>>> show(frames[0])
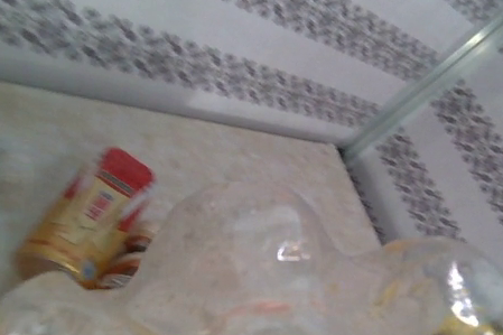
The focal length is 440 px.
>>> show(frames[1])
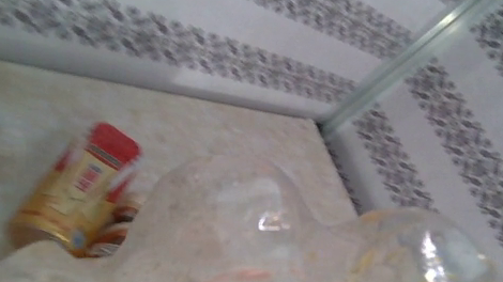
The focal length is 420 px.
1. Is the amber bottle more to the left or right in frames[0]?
Left.
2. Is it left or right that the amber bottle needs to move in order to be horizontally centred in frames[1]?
Right.
